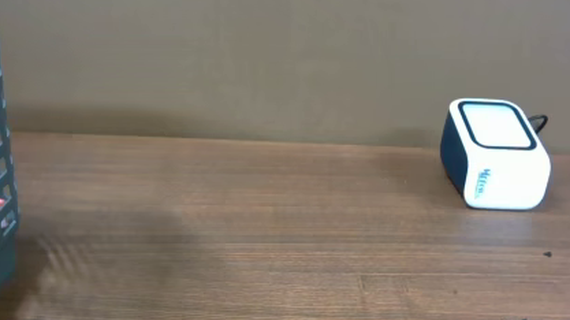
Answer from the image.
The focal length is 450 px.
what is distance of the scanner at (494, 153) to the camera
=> Approximately 47.3 centimetres
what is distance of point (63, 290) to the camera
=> Approximately 34.3 centimetres
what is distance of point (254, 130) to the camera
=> Approximately 63.1 centimetres
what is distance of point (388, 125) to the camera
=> Approximately 63.0 centimetres
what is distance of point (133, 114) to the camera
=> Approximately 61.8 centimetres
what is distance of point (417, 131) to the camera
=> Approximately 63.4 centimetres
